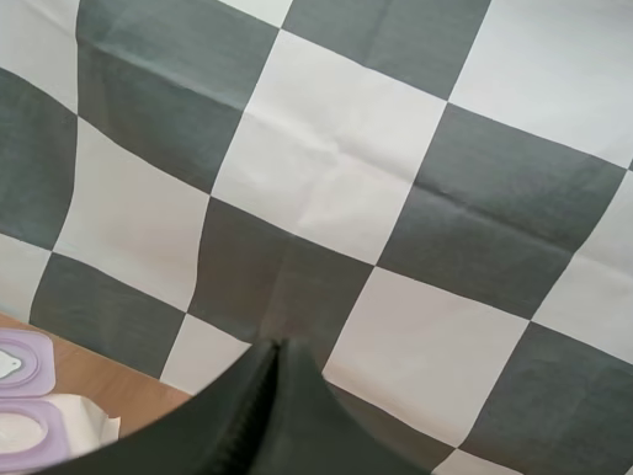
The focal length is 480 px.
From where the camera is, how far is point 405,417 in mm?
497

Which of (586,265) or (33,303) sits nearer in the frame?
(586,265)

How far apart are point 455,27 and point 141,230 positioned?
351 mm

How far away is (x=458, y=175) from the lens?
40.2 cm

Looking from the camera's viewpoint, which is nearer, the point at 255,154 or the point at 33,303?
the point at 255,154

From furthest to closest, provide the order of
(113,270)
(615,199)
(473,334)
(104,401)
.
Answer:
(113,270) → (104,401) → (473,334) → (615,199)

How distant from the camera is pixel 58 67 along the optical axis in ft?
1.459

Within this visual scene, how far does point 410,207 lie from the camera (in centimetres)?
41.0

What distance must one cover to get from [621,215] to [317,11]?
0.317 m

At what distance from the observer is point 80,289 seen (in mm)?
525

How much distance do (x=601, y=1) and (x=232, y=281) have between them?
1.366 feet

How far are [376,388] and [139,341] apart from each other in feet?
0.853

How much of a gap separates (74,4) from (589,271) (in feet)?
1.689

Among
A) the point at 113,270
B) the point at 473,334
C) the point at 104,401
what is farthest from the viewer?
the point at 113,270

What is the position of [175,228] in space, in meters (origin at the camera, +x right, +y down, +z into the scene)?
(-0.135, -0.009, 0.463)

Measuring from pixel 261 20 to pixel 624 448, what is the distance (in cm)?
53.6

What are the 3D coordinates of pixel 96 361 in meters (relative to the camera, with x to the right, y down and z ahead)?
(-0.236, 0.133, 0.525)

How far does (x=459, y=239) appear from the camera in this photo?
0.414 meters

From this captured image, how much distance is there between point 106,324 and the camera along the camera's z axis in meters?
0.531

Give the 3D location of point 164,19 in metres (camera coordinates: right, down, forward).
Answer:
(-0.130, -0.187, 0.407)

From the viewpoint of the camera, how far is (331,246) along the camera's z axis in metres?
0.427

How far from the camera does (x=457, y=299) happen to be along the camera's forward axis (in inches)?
17.20

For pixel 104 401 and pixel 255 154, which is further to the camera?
pixel 104 401
